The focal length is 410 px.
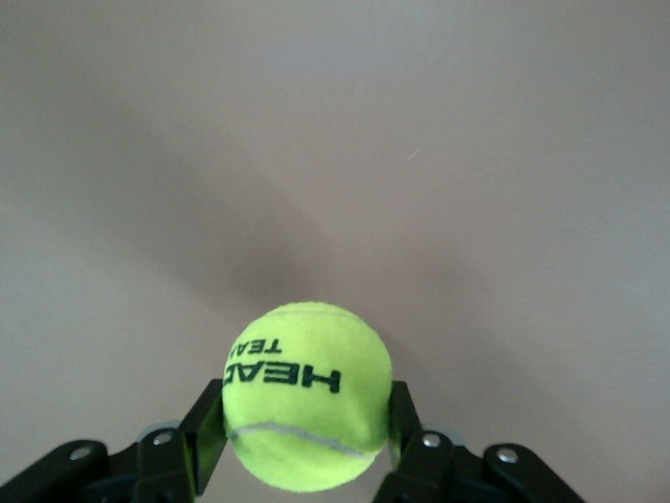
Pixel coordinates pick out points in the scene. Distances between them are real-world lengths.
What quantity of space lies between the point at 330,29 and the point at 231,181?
0.084m

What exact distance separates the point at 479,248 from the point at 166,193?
6.29 inches

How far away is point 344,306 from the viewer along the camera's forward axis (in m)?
0.211

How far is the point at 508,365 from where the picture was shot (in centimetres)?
20.6

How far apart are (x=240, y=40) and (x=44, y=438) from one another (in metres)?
0.279

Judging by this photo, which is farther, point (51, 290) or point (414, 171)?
point (51, 290)

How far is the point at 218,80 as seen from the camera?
190 millimetres

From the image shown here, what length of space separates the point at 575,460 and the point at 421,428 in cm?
14.9

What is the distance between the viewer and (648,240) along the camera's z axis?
18.1 cm

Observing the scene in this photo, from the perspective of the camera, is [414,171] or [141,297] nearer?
[414,171]

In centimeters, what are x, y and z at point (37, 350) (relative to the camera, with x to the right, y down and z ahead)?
(-18.6, 6.0, 24.8)

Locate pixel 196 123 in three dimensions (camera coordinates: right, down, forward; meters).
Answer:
(-0.069, -0.064, 0.197)

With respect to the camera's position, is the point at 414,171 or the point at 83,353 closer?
the point at 414,171

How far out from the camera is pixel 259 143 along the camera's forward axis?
0.641 ft

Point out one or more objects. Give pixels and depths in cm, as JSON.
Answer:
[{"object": "ball", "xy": [306, 396], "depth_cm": 12.4}]

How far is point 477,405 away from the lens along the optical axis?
8.44 inches

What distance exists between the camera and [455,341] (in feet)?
0.679

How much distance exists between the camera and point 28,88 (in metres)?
0.205
